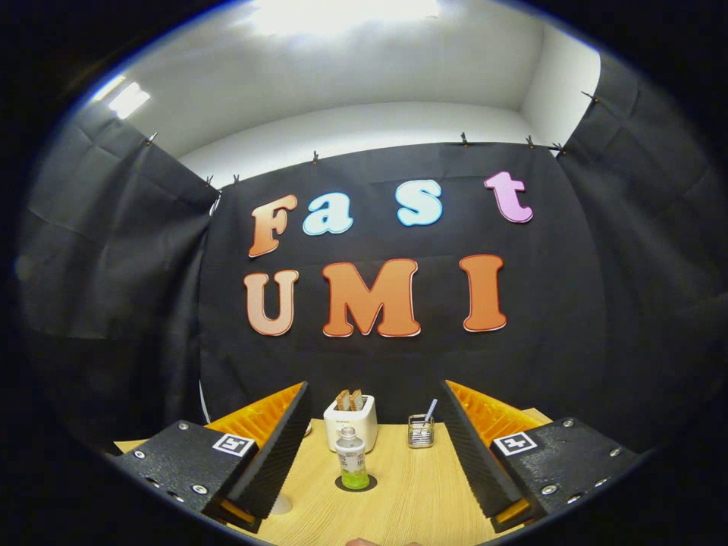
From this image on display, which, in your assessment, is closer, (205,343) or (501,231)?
(501,231)

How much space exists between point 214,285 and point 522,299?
1.33 m

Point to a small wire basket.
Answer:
[420, 432]

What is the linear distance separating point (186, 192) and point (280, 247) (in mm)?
825

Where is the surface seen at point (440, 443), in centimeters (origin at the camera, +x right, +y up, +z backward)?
(19.4, -51.1, -48.0)

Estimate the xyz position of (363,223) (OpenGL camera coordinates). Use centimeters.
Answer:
(-0.3, 22.0, -94.3)

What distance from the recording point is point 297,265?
0.97 m

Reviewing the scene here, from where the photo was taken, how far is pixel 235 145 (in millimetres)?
2149

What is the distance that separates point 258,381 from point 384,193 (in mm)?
1042

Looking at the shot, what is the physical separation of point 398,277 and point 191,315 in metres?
1.03

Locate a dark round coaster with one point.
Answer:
[366, 484]

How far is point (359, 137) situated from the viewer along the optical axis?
1.77m

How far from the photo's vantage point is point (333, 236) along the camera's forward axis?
0.96m

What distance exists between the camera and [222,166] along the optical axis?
6.782ft

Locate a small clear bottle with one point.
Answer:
(349, 456)

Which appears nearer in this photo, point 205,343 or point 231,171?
point 205,343

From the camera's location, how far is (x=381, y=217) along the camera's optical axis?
3.056 ft

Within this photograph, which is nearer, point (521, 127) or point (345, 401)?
point (345, 401)

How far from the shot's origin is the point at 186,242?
1086 millimetres

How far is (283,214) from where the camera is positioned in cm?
109.9

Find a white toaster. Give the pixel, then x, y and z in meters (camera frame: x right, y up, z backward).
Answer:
[349, 421], at (-0.041, -0.415, -0.508)

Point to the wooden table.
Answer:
(417, 500)
